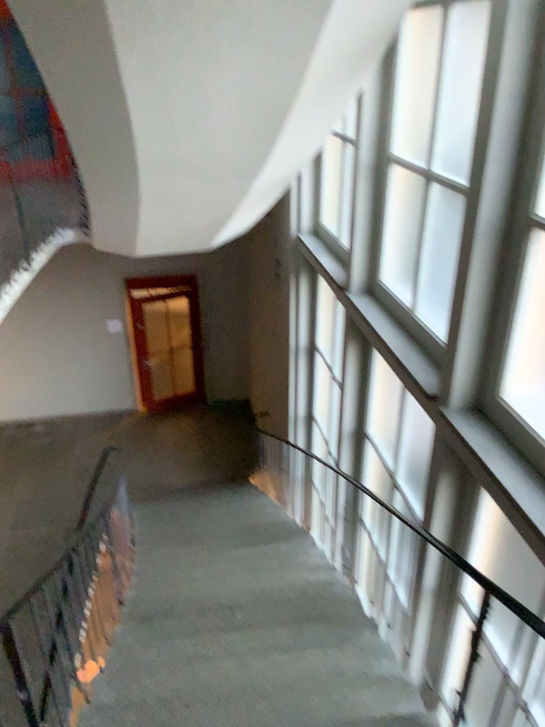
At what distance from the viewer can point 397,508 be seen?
451 cm

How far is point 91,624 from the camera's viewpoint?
2924 mm

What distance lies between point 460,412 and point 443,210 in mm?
1148

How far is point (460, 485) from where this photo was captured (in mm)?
3125

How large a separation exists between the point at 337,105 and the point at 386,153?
1.03 m

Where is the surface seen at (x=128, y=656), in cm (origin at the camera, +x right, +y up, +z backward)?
(-84, -176, -354)

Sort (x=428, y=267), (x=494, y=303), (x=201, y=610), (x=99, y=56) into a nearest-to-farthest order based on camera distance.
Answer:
(x=99, y=56) → (x=494, y=303) → (x=428, y=267) → (x=201, y=610)

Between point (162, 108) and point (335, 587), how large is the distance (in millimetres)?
3472

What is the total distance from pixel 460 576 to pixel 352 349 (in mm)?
2333

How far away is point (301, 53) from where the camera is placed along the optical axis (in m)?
2.36

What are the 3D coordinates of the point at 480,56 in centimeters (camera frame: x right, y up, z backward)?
(94, 134, -270)

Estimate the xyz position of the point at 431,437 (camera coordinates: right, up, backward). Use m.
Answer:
(0.87, -0.45, -3.28)

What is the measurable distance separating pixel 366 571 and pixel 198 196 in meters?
2.90

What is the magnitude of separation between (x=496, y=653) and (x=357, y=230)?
8.98 ft

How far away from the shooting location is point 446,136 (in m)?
3.20

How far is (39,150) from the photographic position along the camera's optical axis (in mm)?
4301

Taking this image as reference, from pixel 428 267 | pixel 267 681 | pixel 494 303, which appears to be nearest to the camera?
pixel 494 303

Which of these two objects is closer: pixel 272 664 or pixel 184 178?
pixel 272 664

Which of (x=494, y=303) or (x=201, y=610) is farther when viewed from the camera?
(x=201, y=610)

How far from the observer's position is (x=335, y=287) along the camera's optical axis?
4.82 metres

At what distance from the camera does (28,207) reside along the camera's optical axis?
4.67 m

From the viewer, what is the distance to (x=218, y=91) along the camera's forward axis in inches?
102

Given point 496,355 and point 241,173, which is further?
point 241,173
